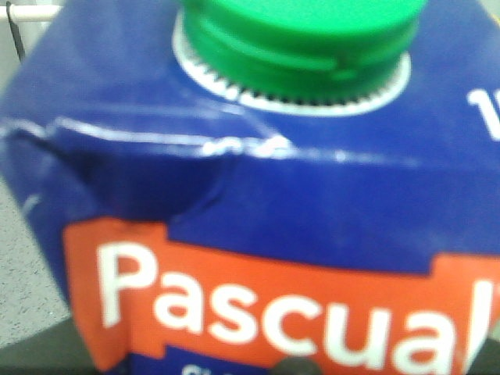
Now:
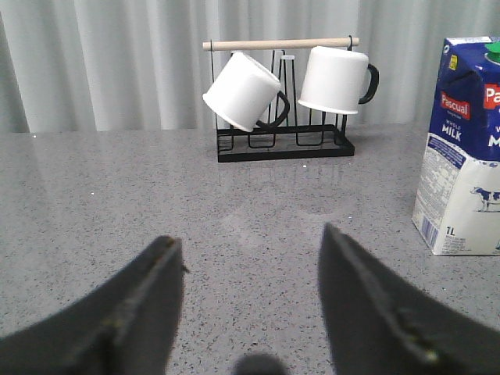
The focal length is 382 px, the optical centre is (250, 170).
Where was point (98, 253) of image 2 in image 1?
out of view
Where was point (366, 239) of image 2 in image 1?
out of view
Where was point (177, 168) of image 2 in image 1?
out of view
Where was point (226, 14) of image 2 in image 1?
out of view
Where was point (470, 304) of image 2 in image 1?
out of view
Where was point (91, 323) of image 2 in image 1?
on the gripper
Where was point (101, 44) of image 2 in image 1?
out of view
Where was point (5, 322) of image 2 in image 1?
out of view
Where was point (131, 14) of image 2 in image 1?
out of view
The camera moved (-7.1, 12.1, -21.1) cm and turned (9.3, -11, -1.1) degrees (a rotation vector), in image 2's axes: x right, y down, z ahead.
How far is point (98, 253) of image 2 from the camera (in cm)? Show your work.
Same point in image 1: out of view, so can't triangulate
Depth by eye ≈ 41.0 cm
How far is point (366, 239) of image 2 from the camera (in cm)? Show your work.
Same point in image 1: out of view, so can't triangulate
Depth by eye ≈ 42.3 cm
